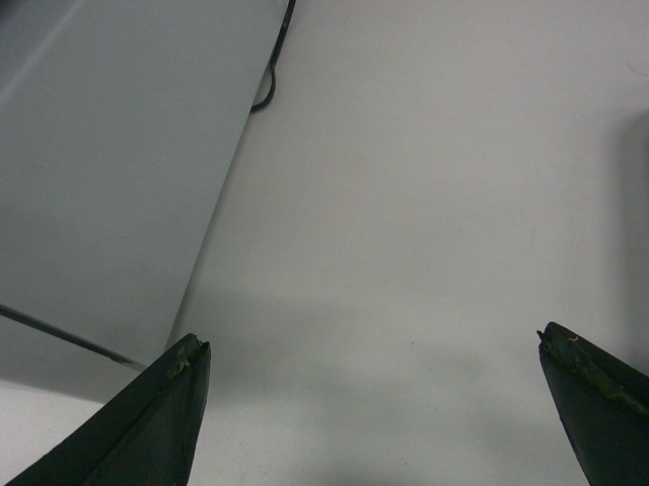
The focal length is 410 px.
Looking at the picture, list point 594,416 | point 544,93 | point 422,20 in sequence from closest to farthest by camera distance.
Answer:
point 594,416
point 544,93
point 422,20

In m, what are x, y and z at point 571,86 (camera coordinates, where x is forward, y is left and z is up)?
(0.281, -0.165, 0.114)

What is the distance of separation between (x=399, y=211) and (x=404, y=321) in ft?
0.225

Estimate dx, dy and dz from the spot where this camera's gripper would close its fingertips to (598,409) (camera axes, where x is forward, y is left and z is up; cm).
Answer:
(-1.9, -4.4, -0.9)

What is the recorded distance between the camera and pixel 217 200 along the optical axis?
0.879 ft

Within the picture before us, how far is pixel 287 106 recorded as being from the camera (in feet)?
0.973

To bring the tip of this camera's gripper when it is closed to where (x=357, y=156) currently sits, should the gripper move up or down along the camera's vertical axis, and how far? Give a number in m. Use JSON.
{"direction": "up", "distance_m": 0.085}

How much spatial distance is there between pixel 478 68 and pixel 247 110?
16.4 cm

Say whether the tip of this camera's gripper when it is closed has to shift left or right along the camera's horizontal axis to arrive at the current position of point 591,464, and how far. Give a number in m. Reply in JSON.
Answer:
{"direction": "right", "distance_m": 0.045}

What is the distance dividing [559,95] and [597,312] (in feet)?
0.508

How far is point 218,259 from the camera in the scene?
9.77 inches

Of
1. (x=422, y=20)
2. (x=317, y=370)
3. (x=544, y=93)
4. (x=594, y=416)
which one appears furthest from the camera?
(x=422, y=20)

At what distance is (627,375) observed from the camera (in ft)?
0.258

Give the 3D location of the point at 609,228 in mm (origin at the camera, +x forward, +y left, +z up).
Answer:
(228, -156, 12)

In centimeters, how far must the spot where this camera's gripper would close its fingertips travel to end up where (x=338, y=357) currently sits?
11.1

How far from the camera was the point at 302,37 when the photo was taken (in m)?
0.333

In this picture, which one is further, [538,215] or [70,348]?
[538,215]

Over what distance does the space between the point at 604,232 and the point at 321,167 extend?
0.171m

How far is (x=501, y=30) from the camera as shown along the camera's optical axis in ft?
1.011

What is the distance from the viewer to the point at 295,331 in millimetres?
205

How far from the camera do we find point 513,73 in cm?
28.5

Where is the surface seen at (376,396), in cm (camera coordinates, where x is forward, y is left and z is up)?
(20.1, -2.2, -7.2)

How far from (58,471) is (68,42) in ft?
0.412

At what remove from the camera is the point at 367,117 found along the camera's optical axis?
0.281 metres

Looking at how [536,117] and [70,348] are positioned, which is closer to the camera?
[70,348]

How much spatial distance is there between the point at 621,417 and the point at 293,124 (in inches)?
10.26

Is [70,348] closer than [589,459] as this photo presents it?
No
